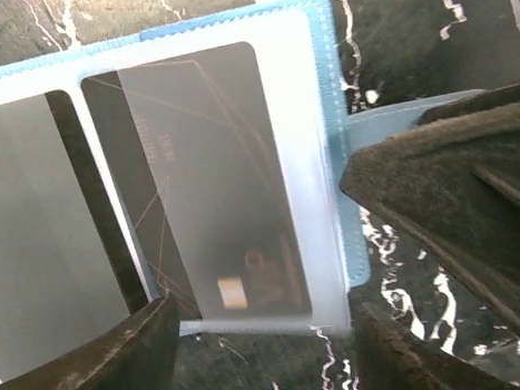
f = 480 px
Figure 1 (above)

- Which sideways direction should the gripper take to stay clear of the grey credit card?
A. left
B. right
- B.
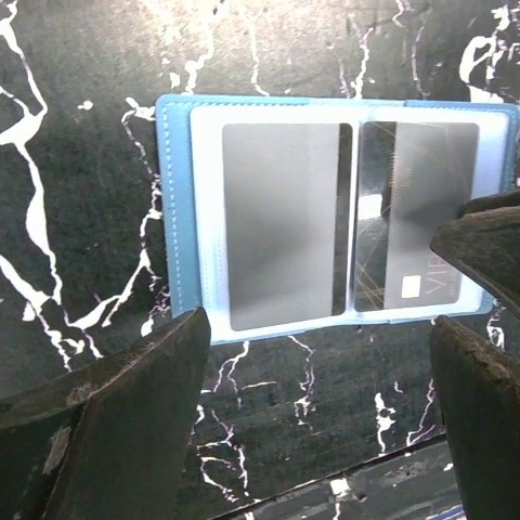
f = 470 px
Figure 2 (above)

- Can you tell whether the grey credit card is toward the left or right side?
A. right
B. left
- A.
